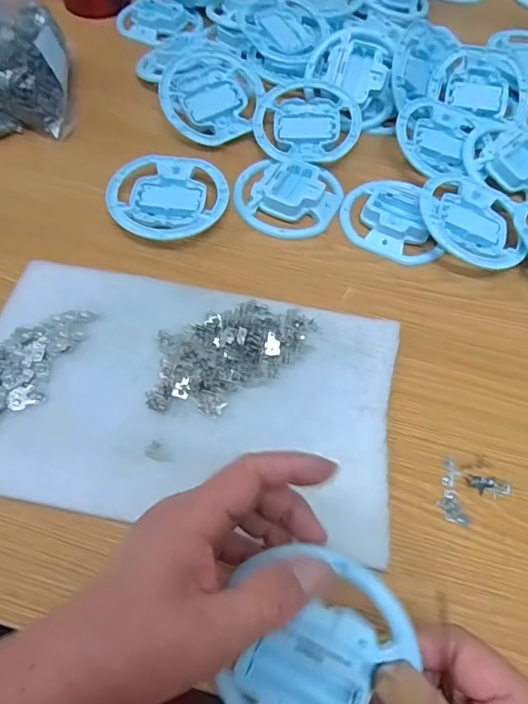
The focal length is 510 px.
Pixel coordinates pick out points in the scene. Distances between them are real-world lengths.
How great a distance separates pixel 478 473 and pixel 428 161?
1.012ft

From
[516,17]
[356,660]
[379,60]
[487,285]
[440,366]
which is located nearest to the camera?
[356,660]

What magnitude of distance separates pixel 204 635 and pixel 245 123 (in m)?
0.480

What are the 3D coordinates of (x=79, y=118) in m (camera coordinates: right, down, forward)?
(-0.195, -0.247, 0.535)

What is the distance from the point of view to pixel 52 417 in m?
0.349

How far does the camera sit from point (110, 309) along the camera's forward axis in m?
0.406

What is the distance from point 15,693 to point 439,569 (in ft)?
0.788

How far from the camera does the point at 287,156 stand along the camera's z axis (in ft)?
1.627

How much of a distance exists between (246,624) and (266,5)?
0.648m

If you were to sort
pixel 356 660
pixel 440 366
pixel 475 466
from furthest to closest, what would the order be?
pixel 440 366
pixel 475 466
pixel 356 660

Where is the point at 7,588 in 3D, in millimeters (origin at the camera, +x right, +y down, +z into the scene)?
(-154, 143, 304)

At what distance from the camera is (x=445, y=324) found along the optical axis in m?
0.420

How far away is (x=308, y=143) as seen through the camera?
20.04 inches

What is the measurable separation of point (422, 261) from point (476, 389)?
0.131 meters

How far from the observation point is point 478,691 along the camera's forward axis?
221mm

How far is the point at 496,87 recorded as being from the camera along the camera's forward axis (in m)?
0.544

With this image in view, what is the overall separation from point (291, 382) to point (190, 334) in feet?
0.279

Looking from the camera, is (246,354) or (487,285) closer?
(246,354)

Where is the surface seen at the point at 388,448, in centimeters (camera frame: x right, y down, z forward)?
(8.9, 6.9, 36.0)

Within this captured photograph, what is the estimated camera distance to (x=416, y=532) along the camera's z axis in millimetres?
331

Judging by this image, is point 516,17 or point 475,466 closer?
point 475,466

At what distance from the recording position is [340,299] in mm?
428
